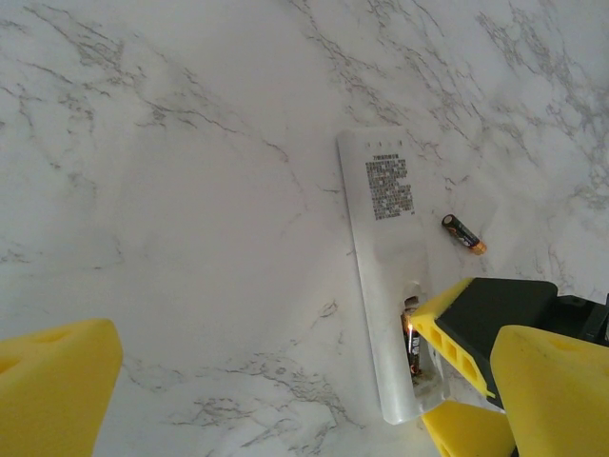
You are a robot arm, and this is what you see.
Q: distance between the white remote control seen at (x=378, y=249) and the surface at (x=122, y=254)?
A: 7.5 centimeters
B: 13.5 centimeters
B
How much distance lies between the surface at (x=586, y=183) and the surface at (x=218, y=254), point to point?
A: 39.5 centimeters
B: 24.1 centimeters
A
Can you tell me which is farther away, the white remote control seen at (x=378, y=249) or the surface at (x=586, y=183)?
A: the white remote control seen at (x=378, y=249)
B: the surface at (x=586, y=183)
B
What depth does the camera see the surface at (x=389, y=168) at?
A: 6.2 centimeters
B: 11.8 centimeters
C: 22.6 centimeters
C
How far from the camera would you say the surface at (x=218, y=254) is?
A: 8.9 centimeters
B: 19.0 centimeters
B
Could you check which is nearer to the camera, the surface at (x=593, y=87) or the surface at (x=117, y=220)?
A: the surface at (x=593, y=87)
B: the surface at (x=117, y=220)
B
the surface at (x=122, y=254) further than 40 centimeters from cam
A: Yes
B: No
B
